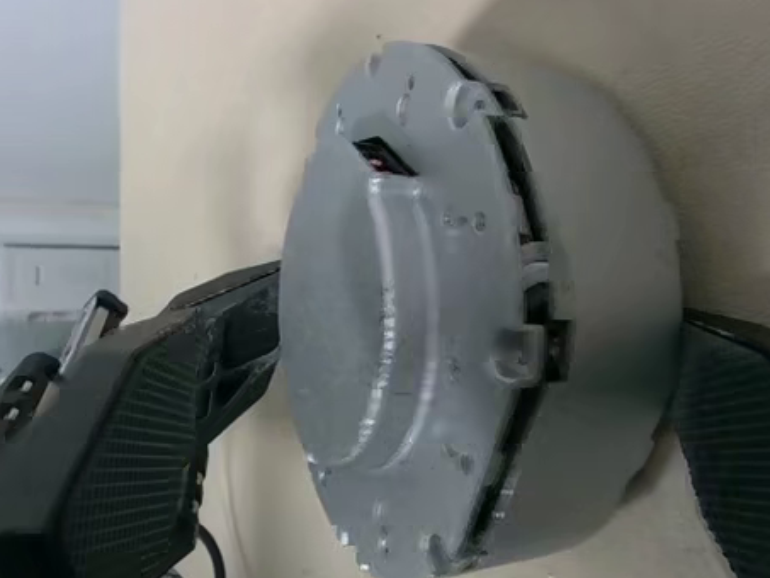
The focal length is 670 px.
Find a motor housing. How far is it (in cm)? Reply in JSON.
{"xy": [590, 306], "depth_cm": 7.8}
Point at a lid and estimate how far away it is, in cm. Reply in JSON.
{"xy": [378, 337], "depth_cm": 9.6}
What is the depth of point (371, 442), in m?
0.10
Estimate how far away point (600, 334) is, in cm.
7.9
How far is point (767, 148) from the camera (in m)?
0.08
